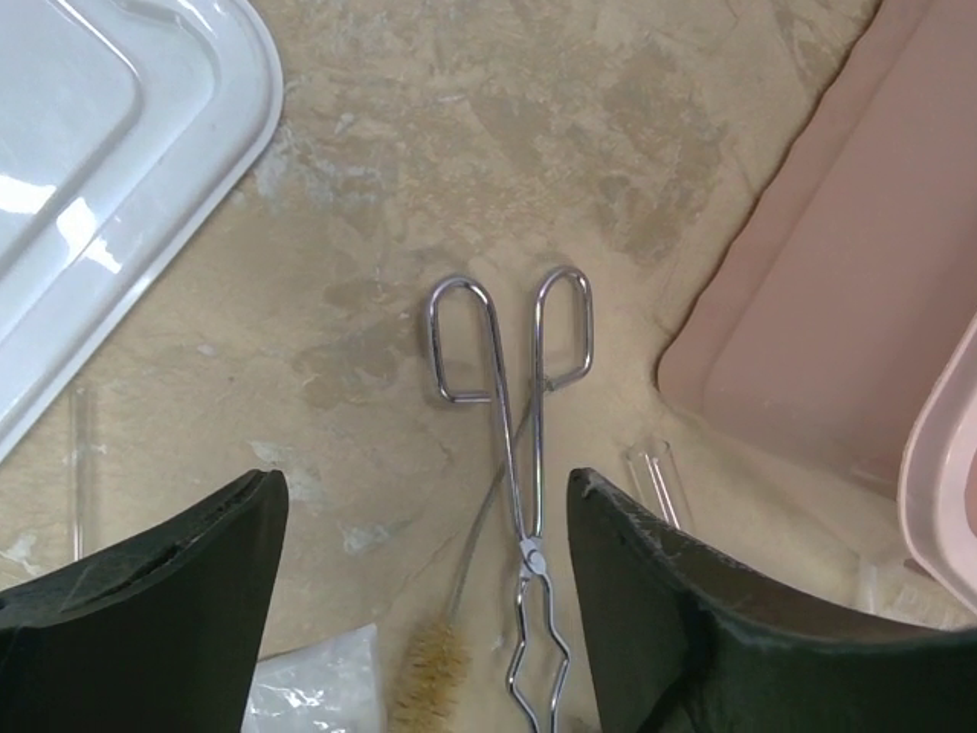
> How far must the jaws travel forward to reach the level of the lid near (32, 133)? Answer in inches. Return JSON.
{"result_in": 3.6}
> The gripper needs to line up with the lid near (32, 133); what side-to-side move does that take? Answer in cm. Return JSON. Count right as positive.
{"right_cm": -11.3}
